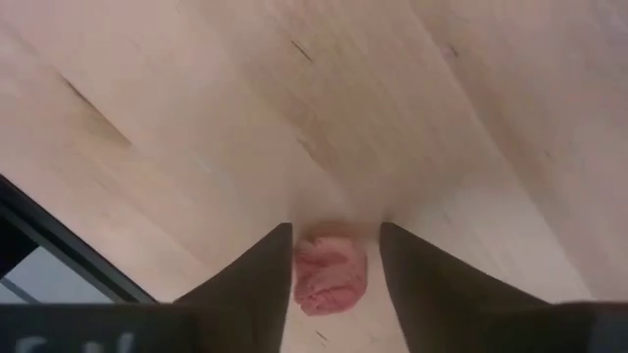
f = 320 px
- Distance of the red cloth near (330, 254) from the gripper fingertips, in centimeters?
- About 0.9 centimeters
